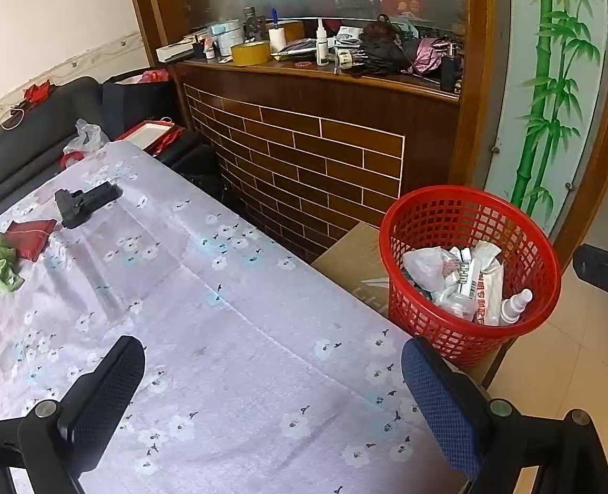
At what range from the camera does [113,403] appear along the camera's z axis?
0.07 metres

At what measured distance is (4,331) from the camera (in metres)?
0.29

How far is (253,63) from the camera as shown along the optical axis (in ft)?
2.35

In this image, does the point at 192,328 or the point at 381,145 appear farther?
the point at 381,145

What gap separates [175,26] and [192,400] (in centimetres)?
139.2

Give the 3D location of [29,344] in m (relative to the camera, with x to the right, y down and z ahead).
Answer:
(-0.337, 0.123, 0.279)

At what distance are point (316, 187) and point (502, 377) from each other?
857 mm

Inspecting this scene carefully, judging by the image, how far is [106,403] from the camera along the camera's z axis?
0.234ft

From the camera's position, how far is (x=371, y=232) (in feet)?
1.91

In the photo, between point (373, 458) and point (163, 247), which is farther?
point (163, 247)

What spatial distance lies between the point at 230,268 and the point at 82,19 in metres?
1.76

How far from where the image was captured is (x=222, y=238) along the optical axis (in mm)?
382

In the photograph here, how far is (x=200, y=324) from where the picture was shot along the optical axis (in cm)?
30.0

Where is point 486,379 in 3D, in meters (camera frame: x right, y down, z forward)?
(0.322, 0.226, 0.463)

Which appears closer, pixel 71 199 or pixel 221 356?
pixel 221 356

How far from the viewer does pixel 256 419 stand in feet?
0.76

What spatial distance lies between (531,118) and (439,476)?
0.63 meters

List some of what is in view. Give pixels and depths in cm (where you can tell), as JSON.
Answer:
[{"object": "red mesh basket", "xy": [428, 234]}, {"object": "green rag", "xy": [2, 261], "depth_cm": 34.8}, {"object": "flowered tablecloth", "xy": [192, 329], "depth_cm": 29.6}, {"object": "red packet", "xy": [31, 232], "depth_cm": 41.2}, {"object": "brick-patterned wooden counter", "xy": [318, 150], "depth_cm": 77.1}]
